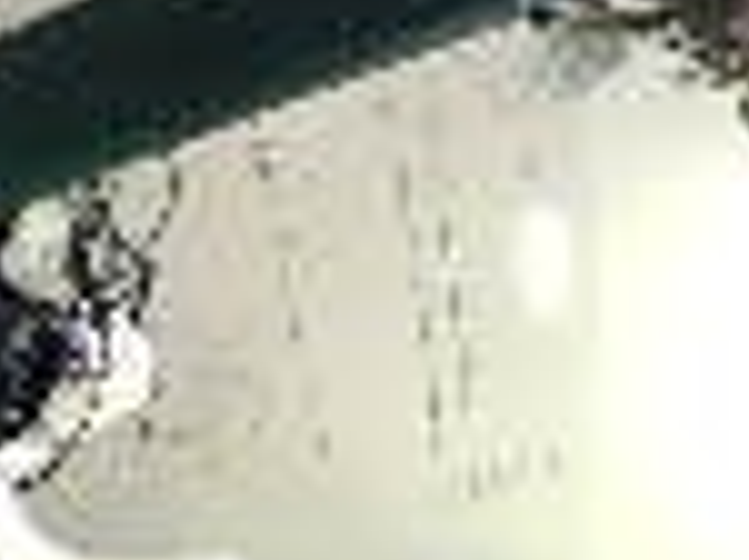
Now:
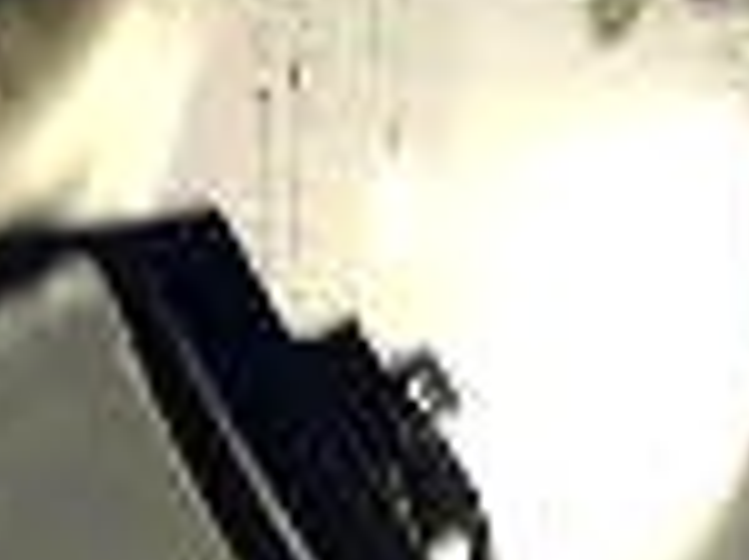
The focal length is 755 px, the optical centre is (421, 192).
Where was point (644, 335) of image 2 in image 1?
out of view
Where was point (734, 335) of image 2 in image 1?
out of view
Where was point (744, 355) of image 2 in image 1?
out of view
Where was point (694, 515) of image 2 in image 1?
out of view
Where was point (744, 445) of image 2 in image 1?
out of view
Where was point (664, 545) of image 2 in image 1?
out of view
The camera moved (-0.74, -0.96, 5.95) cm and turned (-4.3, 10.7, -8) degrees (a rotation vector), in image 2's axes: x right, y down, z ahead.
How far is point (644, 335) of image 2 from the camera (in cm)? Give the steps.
In image 1: out of view, so can't triangulate
Estimated depth ≈ 175.5 cm
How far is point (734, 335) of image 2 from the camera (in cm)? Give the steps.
In image 1: out of view, so can't triangulate
Estimated depth ≈ 197.5 cm
